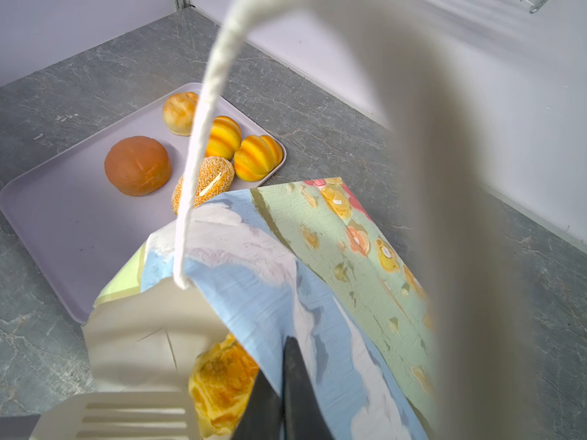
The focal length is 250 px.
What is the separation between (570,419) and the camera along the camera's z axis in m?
0.335

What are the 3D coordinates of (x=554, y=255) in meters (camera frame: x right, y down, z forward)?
(0.434, 0.055, 0.441)

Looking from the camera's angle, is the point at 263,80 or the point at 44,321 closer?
the point at 44,321

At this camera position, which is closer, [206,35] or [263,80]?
[263,80]

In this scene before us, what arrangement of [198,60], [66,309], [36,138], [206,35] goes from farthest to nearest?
1. [206,35]
2. [198,60]
3. [36,138]
4. [66,309]

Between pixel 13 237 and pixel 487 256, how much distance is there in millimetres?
715

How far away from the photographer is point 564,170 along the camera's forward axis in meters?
0.432

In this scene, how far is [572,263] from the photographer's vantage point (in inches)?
17.30

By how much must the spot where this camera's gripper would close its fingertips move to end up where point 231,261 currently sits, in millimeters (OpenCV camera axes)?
(-19, -31, 6)

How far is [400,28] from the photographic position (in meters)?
0.431

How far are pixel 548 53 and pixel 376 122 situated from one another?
0.250 metres

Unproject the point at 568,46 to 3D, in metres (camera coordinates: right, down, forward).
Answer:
(0.369, -0.220, 0.346)

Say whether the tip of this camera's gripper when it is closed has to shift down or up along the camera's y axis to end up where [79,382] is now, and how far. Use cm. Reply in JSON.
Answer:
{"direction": "down", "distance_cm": 12.6}

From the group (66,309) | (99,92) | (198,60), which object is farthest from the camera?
(198,60)

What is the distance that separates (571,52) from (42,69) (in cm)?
91.1

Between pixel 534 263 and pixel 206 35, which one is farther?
pixel 206 35

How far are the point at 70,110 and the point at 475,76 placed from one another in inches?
28.48

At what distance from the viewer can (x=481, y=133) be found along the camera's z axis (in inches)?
17.80

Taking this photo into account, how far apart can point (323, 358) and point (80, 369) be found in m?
0.331

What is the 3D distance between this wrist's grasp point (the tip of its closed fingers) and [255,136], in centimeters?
35.5

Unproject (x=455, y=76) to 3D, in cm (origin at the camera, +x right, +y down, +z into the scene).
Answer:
(27.8, -23.2, 43.4)

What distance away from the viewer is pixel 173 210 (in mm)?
354

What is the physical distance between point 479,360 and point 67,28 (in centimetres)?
98.0

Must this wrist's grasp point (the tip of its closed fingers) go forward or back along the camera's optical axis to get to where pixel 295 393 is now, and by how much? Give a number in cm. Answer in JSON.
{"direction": "back", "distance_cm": 2.8}

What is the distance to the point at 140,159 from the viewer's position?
1.168 feet

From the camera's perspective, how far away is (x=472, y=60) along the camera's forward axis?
1.343 ft

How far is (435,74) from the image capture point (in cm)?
44.2
